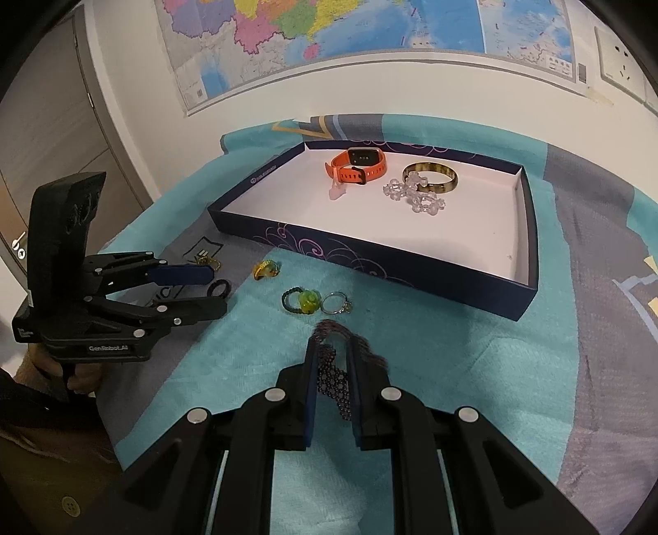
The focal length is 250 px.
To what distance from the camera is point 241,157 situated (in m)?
0.460

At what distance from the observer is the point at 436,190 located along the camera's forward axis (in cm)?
22.0

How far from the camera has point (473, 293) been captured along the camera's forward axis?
130 mm

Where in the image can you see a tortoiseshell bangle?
[431, 175]

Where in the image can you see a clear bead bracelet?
[415, 195]

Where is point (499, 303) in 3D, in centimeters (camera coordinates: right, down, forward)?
(9.8, 1.1, 12.3)

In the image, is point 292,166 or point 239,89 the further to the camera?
point 239,89

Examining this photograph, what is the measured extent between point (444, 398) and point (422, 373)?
19 mm

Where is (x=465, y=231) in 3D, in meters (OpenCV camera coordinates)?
(0.111, -0.044, 0.183)

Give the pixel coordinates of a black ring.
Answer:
[219, 288]

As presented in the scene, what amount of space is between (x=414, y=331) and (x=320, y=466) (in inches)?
3.57

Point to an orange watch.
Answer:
(360, 164)

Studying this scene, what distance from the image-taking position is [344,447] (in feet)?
0.346

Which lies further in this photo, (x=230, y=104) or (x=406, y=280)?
(x=230, y=104)

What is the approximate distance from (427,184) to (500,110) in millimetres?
195

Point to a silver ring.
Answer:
(335, 303)

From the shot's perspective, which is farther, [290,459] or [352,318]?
[352,318]

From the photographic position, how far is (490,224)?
0.599 ft

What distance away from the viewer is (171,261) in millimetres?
247

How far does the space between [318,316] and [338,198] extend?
5.48 inches

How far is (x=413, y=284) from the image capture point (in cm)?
15.6

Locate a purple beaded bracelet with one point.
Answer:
[335, 382]

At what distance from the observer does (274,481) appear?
0.320 ft
